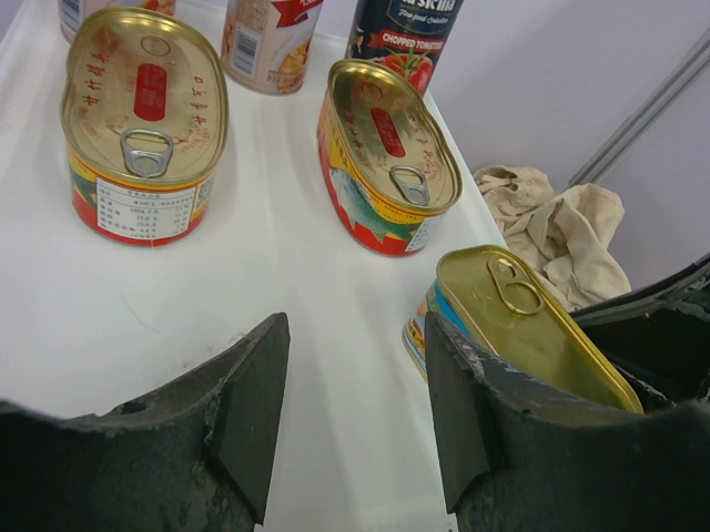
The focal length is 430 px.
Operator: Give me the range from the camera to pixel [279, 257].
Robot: 8.9 in
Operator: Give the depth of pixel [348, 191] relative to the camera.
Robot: 9.7 in
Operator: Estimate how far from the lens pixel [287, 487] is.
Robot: 6.2 in
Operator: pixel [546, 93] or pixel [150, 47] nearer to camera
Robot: pixel [150, 47]
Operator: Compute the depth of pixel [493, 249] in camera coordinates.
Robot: 8.2 in
